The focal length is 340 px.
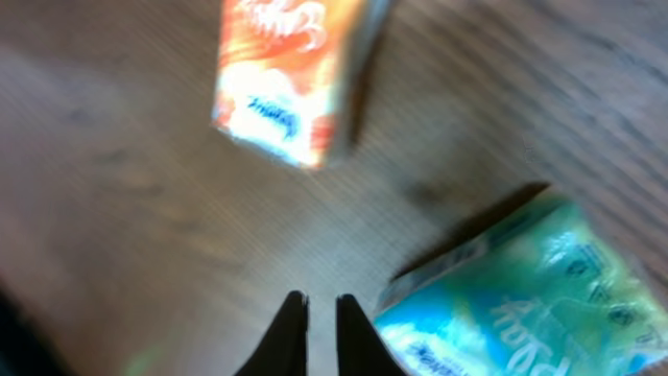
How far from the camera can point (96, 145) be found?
0.20 meters

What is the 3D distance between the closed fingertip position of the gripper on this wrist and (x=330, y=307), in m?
0.06

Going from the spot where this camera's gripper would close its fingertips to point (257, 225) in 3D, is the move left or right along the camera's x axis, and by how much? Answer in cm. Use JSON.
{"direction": "left", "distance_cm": 3.5}

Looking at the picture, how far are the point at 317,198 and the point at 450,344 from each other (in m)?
0.07

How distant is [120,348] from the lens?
0.761 ft

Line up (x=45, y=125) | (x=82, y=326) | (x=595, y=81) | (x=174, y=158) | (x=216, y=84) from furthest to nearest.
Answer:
(x=82, y=326)
(x=45, y=125)
(x=174, y=158)
(x=216, y=84)
(x=595, y=81)

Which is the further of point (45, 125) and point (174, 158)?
point (45, 125)

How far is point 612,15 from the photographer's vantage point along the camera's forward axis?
0.10m

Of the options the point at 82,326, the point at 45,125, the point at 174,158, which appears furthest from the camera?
the point at 82,326

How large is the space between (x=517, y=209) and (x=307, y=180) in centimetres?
8.1

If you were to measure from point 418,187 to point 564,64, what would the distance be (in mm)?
59

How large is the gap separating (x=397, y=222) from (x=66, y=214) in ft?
0.73

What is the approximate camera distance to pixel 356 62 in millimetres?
104

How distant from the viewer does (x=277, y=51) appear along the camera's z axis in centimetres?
10.4

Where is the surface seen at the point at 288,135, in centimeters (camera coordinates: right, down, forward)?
(-1.4, -1.7, 10.9)

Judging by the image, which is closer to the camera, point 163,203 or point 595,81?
point 595,81

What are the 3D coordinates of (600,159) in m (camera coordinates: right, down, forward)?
(0.083, -0.008, 0.104)

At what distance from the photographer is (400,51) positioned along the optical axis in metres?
0.12

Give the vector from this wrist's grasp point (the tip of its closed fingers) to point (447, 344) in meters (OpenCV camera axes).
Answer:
(0.037, 0.015, 0.012)

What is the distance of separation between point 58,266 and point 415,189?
262mm

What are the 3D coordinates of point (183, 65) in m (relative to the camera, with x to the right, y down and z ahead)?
(-0.070, -0.057, 0.159)

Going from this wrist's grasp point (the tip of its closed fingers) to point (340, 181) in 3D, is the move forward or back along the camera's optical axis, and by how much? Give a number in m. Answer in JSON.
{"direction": "forward", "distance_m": 0.045}

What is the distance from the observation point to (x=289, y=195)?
151 millimetres

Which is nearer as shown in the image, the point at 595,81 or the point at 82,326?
the point at 595,81

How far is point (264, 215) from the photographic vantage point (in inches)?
6.25

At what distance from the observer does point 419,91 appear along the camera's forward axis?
4.73 inches

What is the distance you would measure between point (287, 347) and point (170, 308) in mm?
169
